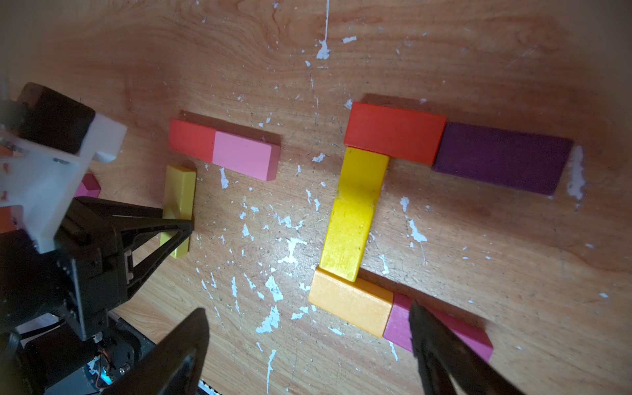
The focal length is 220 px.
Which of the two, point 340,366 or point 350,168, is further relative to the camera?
point 340,366

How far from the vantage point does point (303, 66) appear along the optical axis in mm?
180

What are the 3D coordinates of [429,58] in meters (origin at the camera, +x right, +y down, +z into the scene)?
(0.080, -0.083, 0.147)

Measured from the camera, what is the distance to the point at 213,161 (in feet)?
0.673

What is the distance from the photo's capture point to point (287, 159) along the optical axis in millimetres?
193

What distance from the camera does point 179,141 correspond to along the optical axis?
219 mm

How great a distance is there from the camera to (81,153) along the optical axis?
0.146m

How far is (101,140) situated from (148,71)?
0.136m

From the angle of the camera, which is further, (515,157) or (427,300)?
(427,300)

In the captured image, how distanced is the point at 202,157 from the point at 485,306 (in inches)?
9.80

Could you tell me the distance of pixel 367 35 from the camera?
0.524 ft

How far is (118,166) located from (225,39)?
0.701ft

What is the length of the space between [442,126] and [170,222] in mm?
238

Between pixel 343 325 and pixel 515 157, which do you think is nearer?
pixel 515 157

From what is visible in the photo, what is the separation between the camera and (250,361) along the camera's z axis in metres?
0.231

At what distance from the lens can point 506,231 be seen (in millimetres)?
140

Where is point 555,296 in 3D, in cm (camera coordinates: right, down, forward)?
(14.9, 5.9, 13.4)

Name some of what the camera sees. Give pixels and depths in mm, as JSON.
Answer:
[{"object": "pink block", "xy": [244, 155], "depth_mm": 191}, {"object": "red block", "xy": [191, 138], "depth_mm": 212}, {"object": "yellow bar", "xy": [354, 211], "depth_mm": 160}, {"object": "orange block", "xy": [351, 299], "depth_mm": 167}, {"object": "red-orange block", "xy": [393, 132], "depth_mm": 146}]
